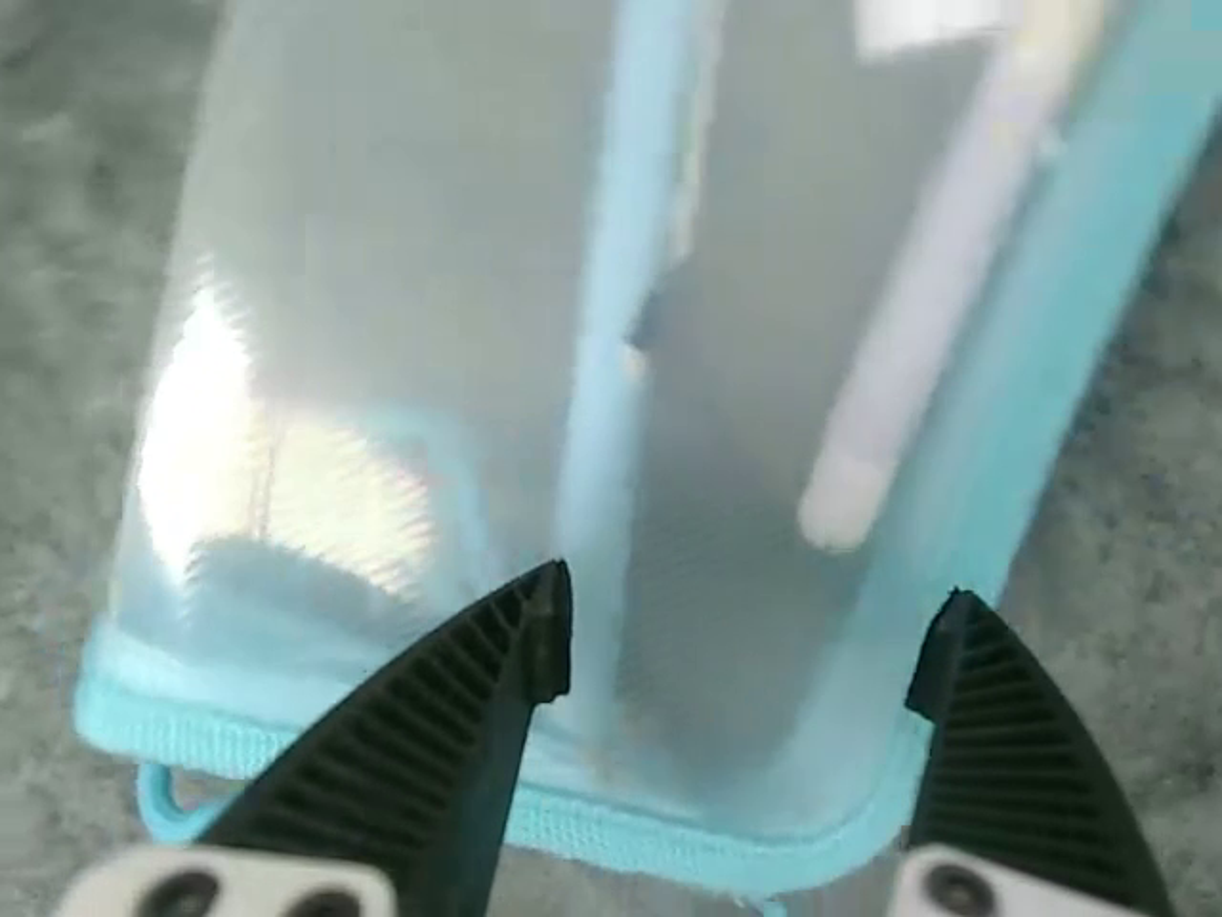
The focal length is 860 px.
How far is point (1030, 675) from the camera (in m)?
0.104
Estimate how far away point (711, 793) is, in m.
0.156
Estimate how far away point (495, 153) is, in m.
0.128
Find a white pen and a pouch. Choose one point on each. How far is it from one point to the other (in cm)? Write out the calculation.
White pen: at (919, 342), depth ≈ 13.7 cm
Pouch: at (438, 383), depth ≈ 13.7 cm
Gap in the image plane ≈ 7.7 cm
Depth gap = 13.7 − 13.7 = 0.0 cm
Total distance = √(gap in the image plane² + depth gap²) = √(7.7² + 0.0²) = 7.7 cm
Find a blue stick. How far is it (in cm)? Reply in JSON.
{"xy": [632, 287], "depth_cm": 13.4}
